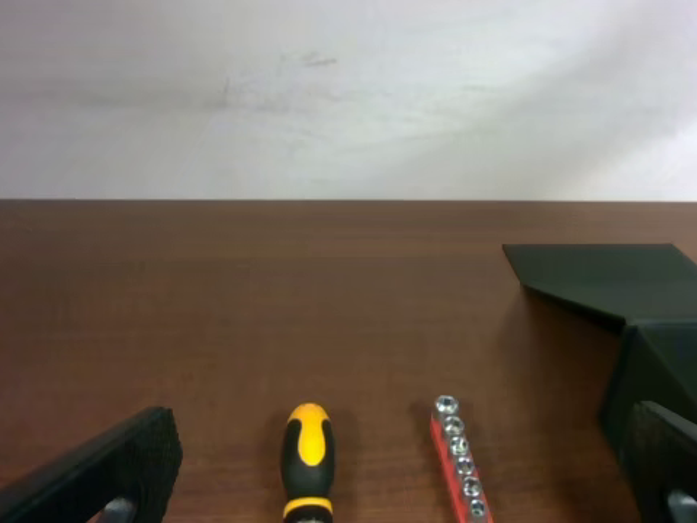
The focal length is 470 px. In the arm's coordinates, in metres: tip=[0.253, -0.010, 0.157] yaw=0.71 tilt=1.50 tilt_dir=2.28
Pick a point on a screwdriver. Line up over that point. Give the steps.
Screwdriver: at (308, 448)
Where the gripper would land: below the image
Error right in the image ≈ -0.045 m
Error up in the image ≈ 0.104 m
Image right, in the arm's axes = (cos(yaw), sin(yaw)) = (cos(0.71), sin(0.71)) = (0.758, 0.652)
Image up, in the arm's axes = (-sin(yaw), cos(yaw)) = (-0.652, 0.758)
Move = error right × image right + error up × image up = -0.045 × (0.758, 0.652) + 0.104 × (-0.652, 0.758) = (-0.102, 0.049) m
New position = tip + move = (0.253, -0.010) + (-0.102, 0.049) = (0.151, 0.039) m
Distance to move = √((-0.102)² + 0.049²) = 0.113 m
Lined up already (within 0.02 m)? 0.113 ≥ 0.02, so no
